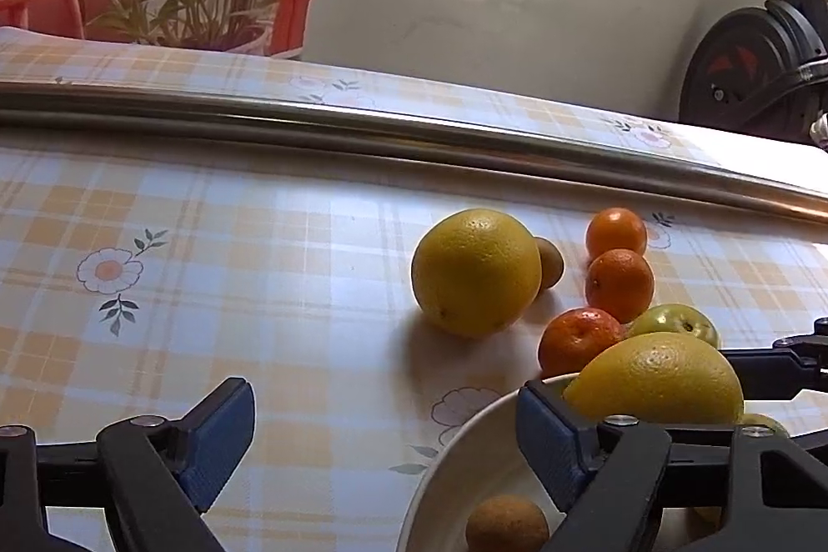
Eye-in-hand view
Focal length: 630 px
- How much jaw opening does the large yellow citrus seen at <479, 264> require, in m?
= 0.058
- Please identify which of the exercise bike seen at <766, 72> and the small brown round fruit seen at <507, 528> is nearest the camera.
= small brown round fruit
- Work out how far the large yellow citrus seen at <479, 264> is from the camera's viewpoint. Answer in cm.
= 25.3
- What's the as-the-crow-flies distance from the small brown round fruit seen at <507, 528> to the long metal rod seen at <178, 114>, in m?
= 0.289
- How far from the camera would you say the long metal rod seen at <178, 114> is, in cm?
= 35.2
